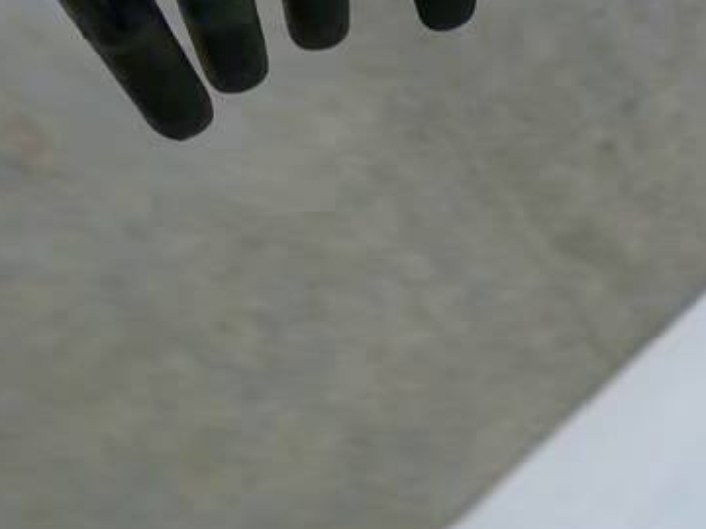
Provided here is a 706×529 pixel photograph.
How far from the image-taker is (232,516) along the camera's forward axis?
565 mm

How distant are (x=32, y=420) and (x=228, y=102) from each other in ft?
0.845

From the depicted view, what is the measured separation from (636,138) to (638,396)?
21.9 cm

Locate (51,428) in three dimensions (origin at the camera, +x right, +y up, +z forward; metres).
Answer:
(-0.203, -0.113, 0.551)

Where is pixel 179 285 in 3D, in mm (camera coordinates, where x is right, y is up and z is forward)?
(-120, -15, 566)

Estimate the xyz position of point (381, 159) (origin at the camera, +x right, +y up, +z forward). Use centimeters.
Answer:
(2.3, 7.9, 59.2)

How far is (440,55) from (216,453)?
0.343 meters

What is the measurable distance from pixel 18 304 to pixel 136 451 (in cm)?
12.7

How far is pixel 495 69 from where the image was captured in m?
0.609

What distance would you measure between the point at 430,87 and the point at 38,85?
273 mm

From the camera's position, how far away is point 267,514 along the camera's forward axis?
56.8cm

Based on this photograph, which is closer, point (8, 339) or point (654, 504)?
point (654, 504)

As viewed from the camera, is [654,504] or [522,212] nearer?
[654,504]

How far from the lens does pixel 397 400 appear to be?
0.586m

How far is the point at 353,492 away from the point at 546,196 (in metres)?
0.277

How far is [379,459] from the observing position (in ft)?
1.910

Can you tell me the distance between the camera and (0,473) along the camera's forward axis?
1.789 ft

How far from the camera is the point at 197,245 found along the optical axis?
0.569 m

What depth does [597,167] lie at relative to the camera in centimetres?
61.9

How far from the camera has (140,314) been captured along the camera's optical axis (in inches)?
22.12
